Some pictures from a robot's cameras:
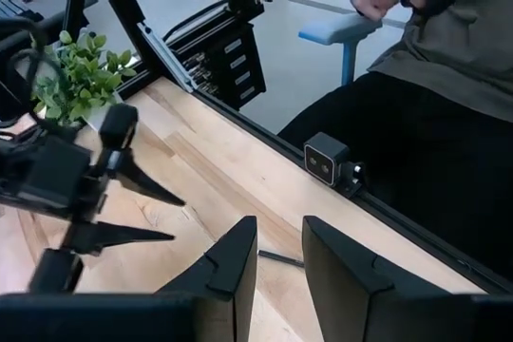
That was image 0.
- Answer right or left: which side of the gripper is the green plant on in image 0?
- Left.
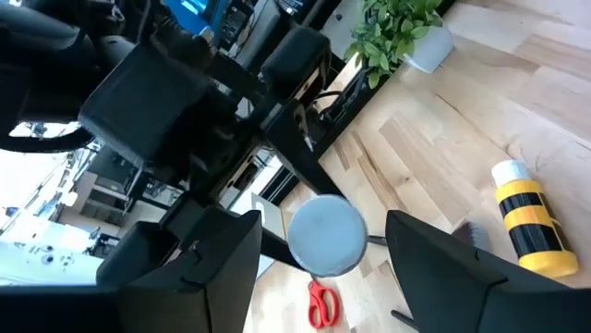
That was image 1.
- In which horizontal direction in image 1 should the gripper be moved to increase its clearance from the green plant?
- Left.
